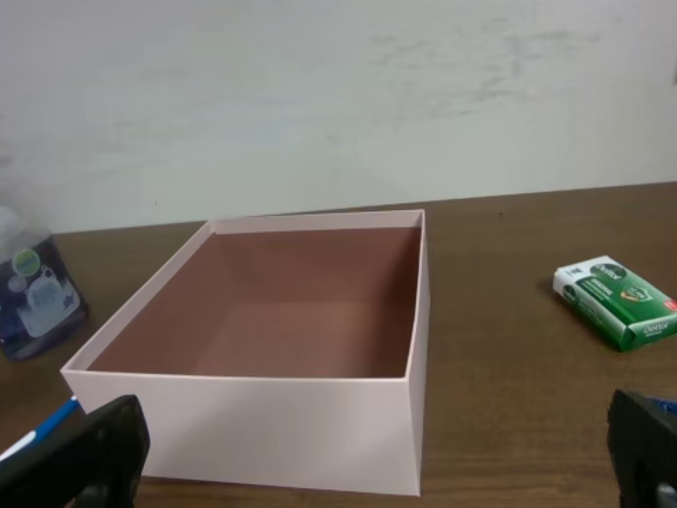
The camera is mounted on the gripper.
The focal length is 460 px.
Find the difference in distance from the camera, the spot at pixel column 239, row 181 versus the spot at pixel column 600, row 425. In cm, please. Roughly is fine.
Answer:
37 centimetres
Distance from the spot at pixel column 62, row 401 to the spot at pixel column 672, row 28 in cm? Roughly is fine.
Answer:
71 centimetres
What's the depth to the spot at pixel column 62, row 401 in cm? Roughly is fine.
Answer:
38 centimetres
Tell me how far into the scene the spot at pixel column 232, row 191 sits, measured from the camera. In cm, please. Roughly is fine.
Answer:
66 centimetres
